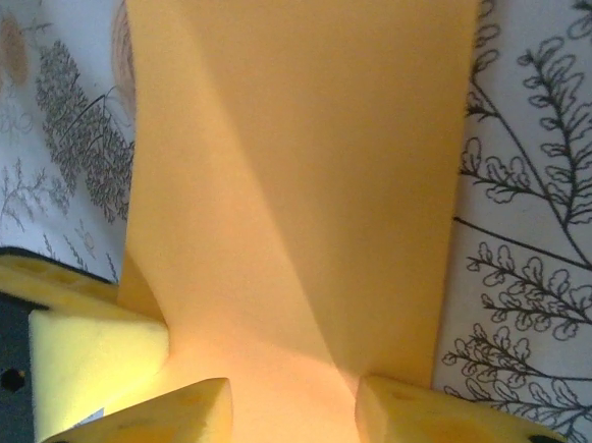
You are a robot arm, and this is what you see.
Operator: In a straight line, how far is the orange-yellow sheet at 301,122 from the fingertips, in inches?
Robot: 2.4 inches
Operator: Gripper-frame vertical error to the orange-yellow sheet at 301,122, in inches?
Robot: up 2.3 inches
